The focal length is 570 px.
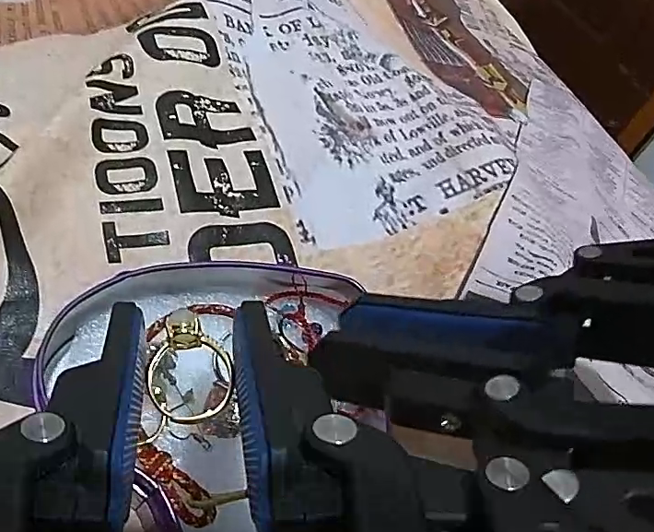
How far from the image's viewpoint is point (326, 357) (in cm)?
13.2

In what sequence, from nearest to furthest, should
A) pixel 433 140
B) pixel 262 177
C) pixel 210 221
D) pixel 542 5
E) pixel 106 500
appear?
1. pixel 106 500
2. pixel 210 221
3. pixel 262 177
4. pixel 433 140
5. pixel 542 5

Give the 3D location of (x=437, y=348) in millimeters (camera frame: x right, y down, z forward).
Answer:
(25, 18, 123)

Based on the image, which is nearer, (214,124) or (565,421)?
(565,421)

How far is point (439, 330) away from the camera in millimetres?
134

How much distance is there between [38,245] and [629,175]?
38.4cm

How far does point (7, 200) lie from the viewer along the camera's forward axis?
6.41 inches

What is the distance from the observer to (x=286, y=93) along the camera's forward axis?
264mm

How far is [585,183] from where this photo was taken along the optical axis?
31.4 cm

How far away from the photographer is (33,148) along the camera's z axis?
17.7cm

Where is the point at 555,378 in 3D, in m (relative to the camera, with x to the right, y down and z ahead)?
(0.049, 0.025, 0.112)

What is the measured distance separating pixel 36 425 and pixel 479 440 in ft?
0.260

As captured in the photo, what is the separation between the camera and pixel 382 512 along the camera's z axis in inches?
2.79

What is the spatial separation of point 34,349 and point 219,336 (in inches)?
2.29

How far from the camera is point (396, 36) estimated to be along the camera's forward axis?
0.373 meters

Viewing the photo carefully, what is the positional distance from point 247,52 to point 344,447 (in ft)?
0.793

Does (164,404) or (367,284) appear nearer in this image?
(164,404)

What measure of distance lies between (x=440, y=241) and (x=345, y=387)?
117 millimetres

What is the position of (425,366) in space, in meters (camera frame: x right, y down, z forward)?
(0.022, 0.022, 0.122)

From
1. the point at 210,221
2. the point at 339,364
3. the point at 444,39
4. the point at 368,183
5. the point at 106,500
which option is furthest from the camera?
the point at 444,39

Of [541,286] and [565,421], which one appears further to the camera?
[541,286]

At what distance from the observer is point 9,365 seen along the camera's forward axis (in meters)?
0.151

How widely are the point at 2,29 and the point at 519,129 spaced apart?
1.113 feet
